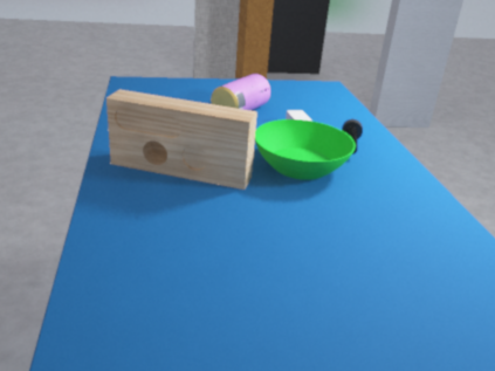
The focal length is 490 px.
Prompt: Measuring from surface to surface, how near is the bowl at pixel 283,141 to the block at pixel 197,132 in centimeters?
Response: 1.4

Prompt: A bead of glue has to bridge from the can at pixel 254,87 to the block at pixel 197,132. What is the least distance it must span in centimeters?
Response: 19.2

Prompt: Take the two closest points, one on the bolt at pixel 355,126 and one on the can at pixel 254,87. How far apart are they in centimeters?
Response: 17.5

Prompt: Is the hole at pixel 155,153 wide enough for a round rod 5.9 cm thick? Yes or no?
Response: no

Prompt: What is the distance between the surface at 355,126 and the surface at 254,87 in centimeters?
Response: 21.4

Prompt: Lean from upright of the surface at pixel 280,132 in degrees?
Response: 32

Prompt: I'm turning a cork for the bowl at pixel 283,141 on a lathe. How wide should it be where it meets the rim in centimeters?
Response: 15.7

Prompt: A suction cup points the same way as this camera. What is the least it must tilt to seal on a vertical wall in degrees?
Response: 30

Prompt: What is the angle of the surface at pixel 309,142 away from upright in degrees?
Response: 41

